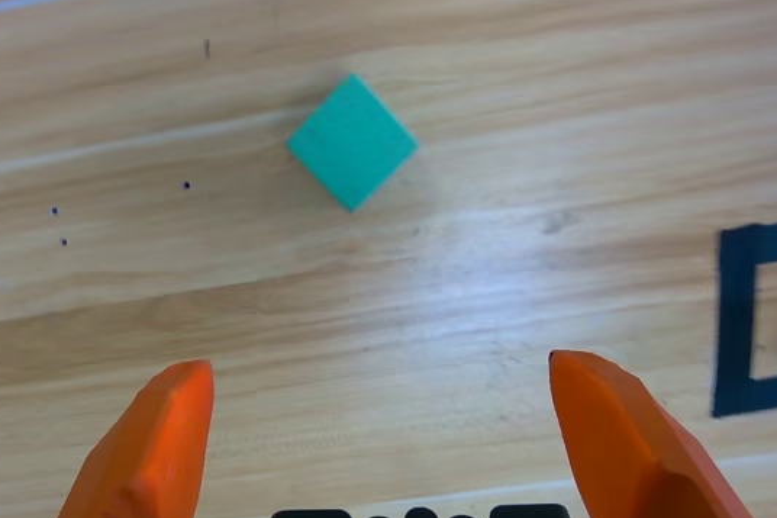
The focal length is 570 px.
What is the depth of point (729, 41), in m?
0.25
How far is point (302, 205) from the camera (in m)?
0.28
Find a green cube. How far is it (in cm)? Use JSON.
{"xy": [354, 144], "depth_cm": 23.4}
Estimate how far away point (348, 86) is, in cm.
22.8
